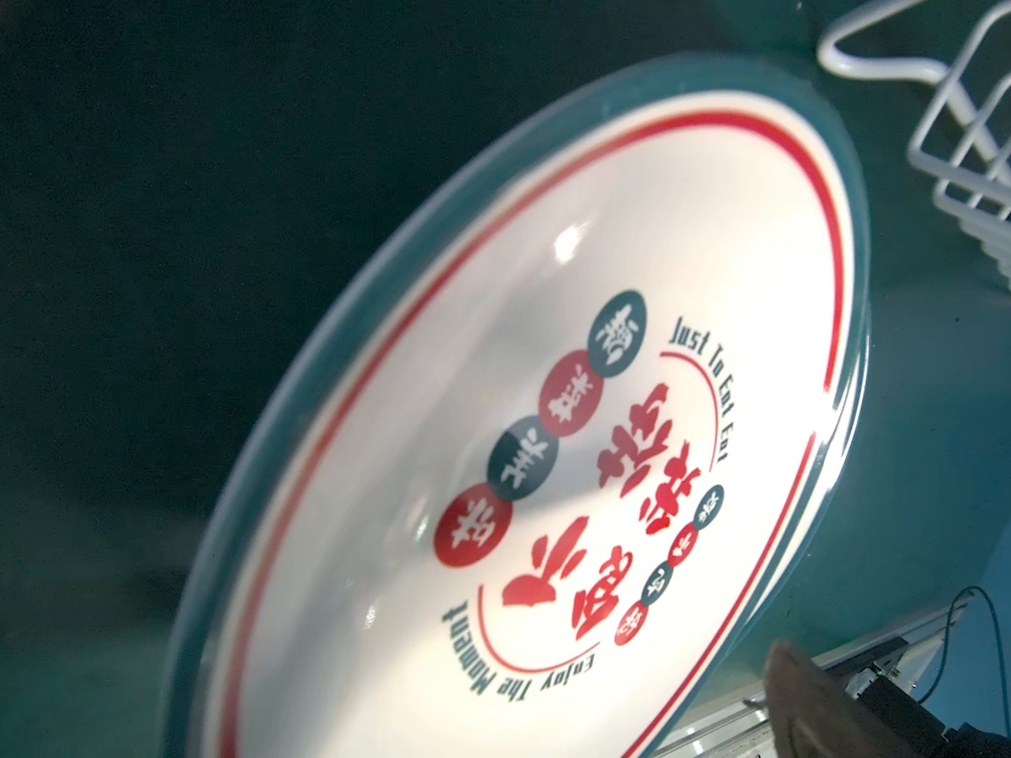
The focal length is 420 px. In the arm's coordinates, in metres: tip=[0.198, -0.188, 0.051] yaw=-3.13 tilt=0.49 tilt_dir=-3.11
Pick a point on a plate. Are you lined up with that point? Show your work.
Plate: pixel (527, 493)
Going straight down, the gripper lands at: (502, 588)
Error right in the picture ~ 0.009 m
Error up in the picture ~ 0.024 m
Picture right, in the arm's axes = (cos(yaw), sin(yaw)) = (cos(-3.13), sin(-3.13)) = (-1.000, -0.012)
Picture up, in the arm's axes = (-sin(yaw), cos(yaw)) = (0.012, -1.000)
Move = error right * picture right + error up * picture up = 0.009 * (-1.000, -0.012) + 0.024 * (0.012, -1.000) = (-0.009, -0.024) m
New position = tip + move = (0.198, -0.188) + (-0.009, -0.024) = (0.189, -0.212) m
Length of the move = sqrt((-0.009)**2 + (-0.024)**2) = 0.026 m
Lined up (within 0.02 m)? 0.026 >= 0.02, so no
